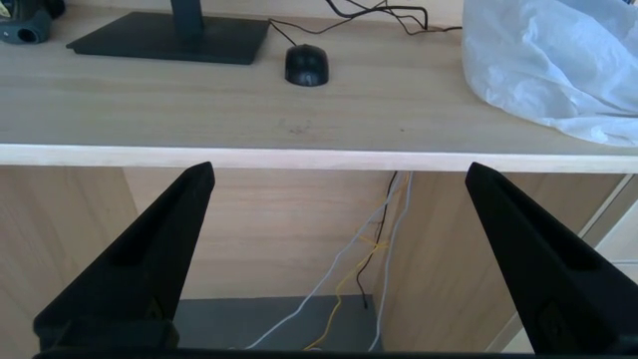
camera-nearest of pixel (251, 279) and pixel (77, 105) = pixel (77, 105)
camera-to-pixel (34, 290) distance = 21.9 inches
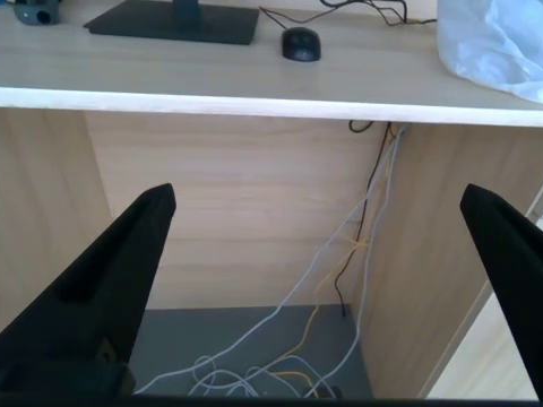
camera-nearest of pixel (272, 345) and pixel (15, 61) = pixel (15, 61)
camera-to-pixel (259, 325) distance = 45.5 inches
